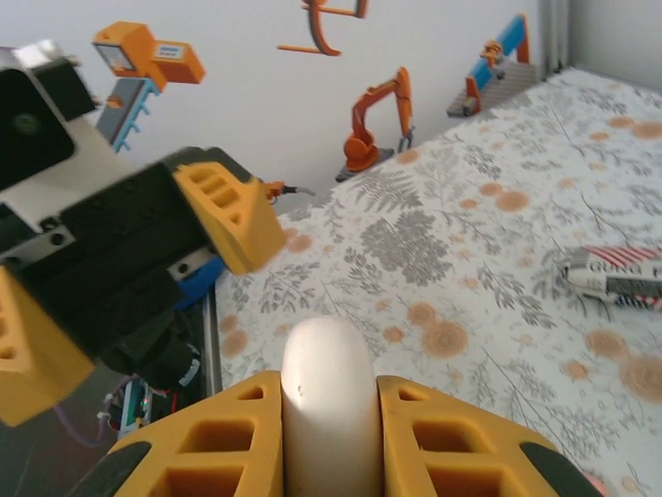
the surface at (648, 341) farther than the case @ (326, 399) by (metres): 0.274
the surface at (497, 185) depth from viewpoint (metres): 0.562
the surface at (49, 126) depth from viewpoint (metres): 0.163
the surface at (648, 341) / the case @ (326, 399) distance (metres): 0.392
